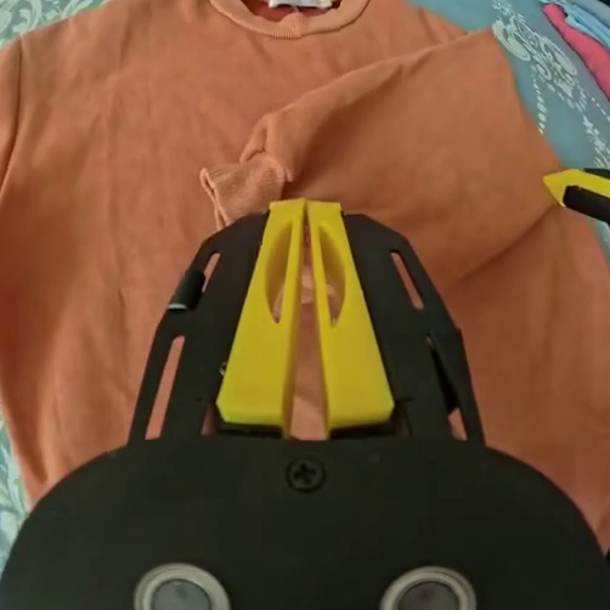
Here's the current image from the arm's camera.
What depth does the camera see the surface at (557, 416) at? The surface at (557, 416) sits 0.299 metres from the camera.
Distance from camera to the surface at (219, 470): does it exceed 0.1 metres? no
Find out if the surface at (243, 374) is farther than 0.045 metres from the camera yes
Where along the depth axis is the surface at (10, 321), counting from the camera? The camera is separated from the surface at (10, 321) by 0.213 metres.
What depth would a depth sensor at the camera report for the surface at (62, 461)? The distance from the camera to the surface at (62, 461) is 0.212 metres.
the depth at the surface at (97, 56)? The surface at (97, 56) sits 0.257 metres from the camera.
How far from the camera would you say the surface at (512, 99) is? In camera coordinates, the surface at (512, 99) has a depth of 0.340 metres.
